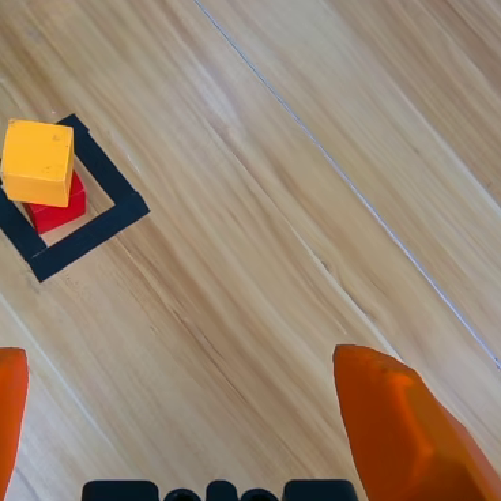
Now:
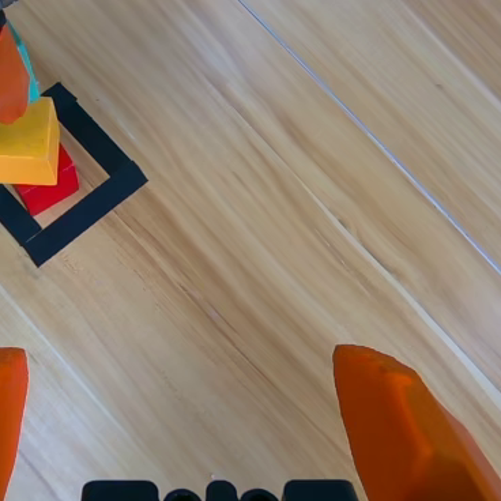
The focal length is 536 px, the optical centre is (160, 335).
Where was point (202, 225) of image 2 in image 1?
[197, 256]
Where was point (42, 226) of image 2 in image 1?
[48, 244]
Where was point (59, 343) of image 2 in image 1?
[55, 356]
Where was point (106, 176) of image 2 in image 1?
[112, 203]
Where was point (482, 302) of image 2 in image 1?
[447, 348]
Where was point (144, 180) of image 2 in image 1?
[147, 210]
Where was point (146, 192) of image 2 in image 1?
[147, 222]
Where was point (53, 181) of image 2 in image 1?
[65, 203]
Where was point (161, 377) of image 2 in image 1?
[149, 395]
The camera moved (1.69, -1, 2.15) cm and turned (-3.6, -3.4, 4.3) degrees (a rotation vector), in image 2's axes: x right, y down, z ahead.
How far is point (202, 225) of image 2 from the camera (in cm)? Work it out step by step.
Match in image 1: (197, 256)
Lens distortion: small
Without the rotation = (197, 256) rotated by (3.6, 3.4, -4.3) degrees = (222, 217)
Shift in x = 222 - 202 = 20 px
Pixels from centre = 222 - 160 = 62 px
Depth = (focal length · move right - pixels from centre · move ahead) / shift = (536 · 1.69 - 62 · 2.15) / 20 = (905.84 - 133.3) / 20 = 772.54 / 20 = 38.6 cm
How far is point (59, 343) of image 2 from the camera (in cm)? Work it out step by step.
Match in image 1: (55, 356)
Lens distortion: small
Without the rotation = (55, 356) rotated by (3.6, 3.4, -4.3) degrees = (88, 329)
Shift in x = 88 - 59 = 29 px
Pixels from centre = 88 - 160 = -72 px
Depth = (focal length · move right - pixels from centre · move ahead) / shift = (536 · 1.69 - (-72) · 2.15) / 29 = (905.84 - (-154.8)) / 29 = 1060.64 / 29 = 36.6 cm
